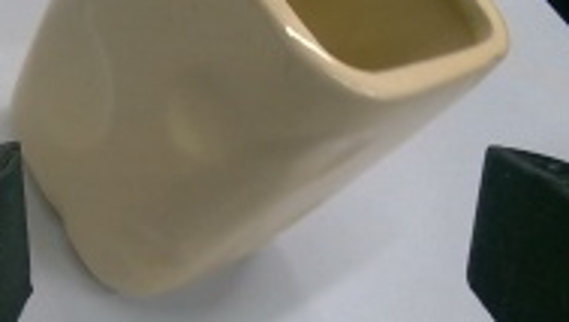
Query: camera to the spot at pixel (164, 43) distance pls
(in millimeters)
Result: 137
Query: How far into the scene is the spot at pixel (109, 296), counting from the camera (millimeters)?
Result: 194
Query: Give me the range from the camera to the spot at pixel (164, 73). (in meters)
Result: 0.140
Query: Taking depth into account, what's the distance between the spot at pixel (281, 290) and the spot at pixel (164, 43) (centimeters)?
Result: 12.3
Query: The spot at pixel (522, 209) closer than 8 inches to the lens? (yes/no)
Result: Yes
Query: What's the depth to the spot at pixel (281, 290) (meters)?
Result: 0.235
